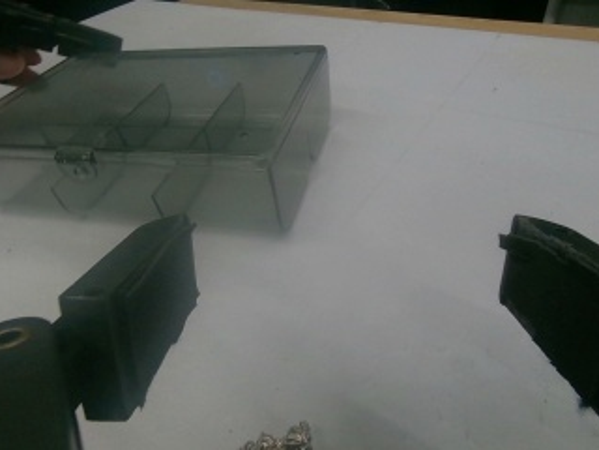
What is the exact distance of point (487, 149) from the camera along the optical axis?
0.234 meters

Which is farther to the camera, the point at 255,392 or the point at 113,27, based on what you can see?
the point at 113,27

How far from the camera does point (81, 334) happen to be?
6.3 centimetres

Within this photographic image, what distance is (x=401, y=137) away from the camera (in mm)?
252

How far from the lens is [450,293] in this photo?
0.164 metres

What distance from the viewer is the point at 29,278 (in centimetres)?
19.8

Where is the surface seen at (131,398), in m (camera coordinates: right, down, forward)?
(-0.028, 0.029, 0.068)

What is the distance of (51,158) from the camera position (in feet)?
0.665

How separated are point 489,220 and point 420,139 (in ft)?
0.255

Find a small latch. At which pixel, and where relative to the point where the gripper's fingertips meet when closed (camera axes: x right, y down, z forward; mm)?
(73, 162), offset (-122, -37, 87)

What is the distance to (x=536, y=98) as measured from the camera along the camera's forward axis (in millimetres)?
272

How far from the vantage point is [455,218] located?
0.640 feet

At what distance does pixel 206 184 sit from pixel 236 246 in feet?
0.107

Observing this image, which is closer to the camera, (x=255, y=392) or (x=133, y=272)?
(x=133, y=272)

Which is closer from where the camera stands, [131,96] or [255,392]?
[255,392]

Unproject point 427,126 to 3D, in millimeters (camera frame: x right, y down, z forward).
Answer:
(83, -63, 259)

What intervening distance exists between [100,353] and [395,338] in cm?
11.3

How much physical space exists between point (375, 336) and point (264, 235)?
76 mm
